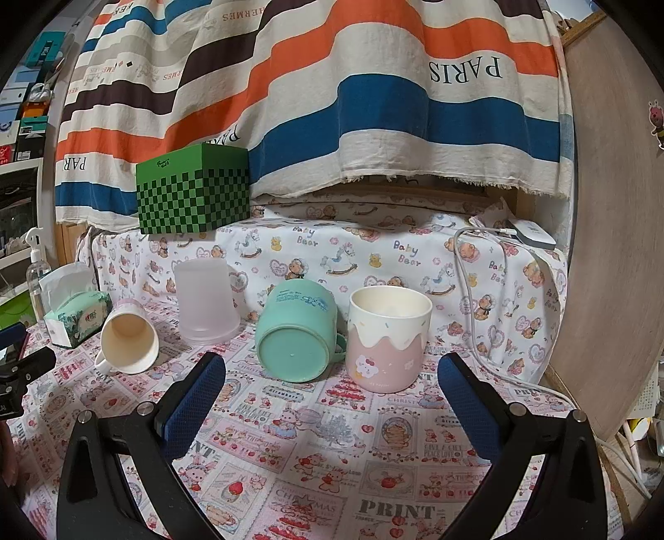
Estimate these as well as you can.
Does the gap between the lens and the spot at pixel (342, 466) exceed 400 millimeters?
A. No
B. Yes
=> A
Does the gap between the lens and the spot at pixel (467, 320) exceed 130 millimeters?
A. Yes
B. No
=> A
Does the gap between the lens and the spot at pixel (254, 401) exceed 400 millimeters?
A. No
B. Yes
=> A
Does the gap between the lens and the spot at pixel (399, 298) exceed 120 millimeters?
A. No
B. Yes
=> B
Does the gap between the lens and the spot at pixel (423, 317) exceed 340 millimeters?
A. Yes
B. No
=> B
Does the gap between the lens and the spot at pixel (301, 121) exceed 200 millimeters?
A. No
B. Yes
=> B
